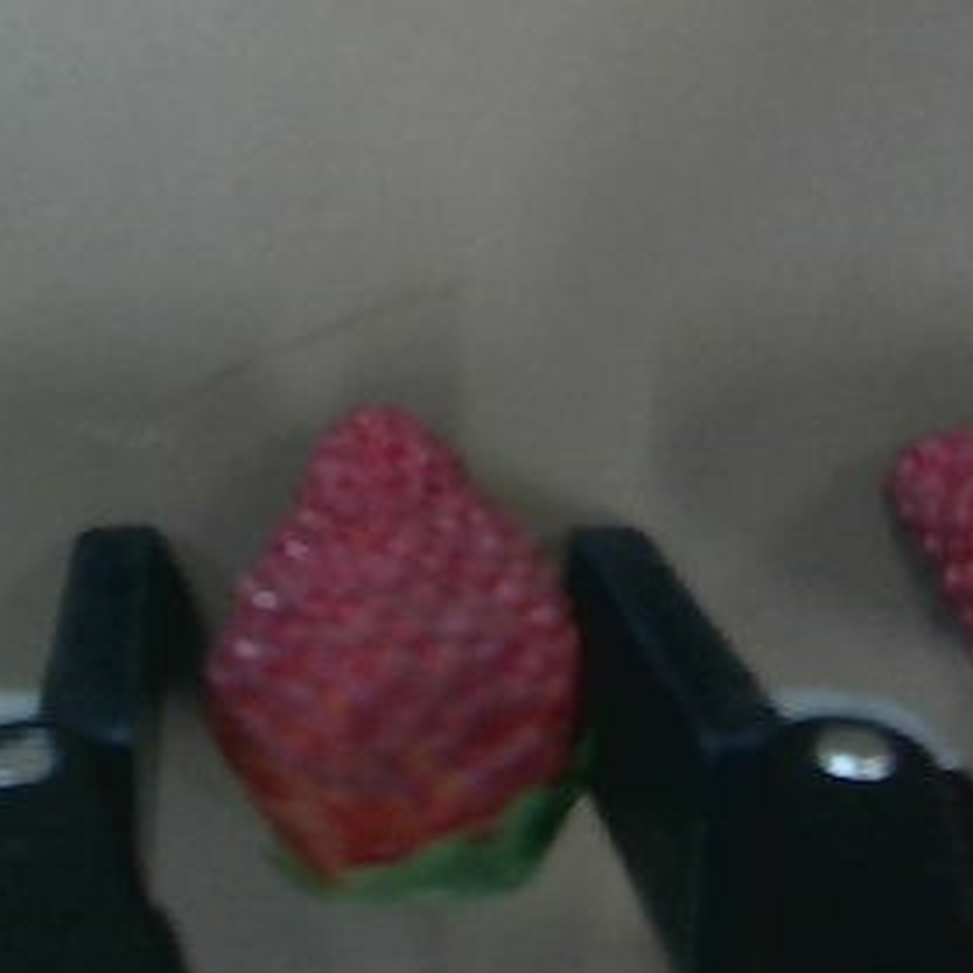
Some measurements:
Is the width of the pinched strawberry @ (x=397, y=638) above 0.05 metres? no
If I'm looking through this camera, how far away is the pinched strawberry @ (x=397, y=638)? 4.9 inches
